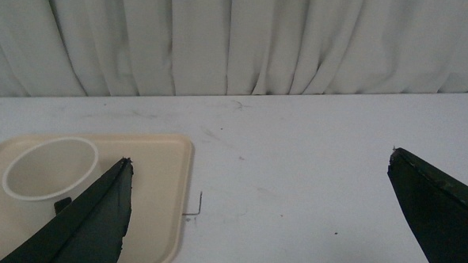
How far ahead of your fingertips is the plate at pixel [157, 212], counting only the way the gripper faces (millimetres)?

184 mm.

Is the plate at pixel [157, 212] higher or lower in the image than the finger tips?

Lower.

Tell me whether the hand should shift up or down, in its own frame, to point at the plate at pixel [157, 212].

Down.

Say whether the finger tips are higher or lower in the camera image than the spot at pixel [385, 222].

Higher.

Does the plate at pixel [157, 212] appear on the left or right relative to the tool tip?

Left.

